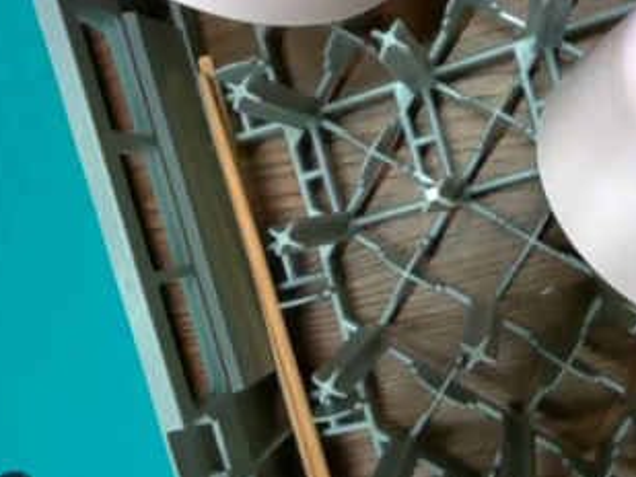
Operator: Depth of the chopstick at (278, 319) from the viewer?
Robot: 29.8 cm
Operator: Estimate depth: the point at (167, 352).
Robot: 23.8 cm
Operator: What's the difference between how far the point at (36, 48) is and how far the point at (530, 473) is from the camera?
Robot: 13.4 cm
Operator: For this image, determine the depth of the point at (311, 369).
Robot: 31.8 cm
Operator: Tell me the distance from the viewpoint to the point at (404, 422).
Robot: 30.9 cm
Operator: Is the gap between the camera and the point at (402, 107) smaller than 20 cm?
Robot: No
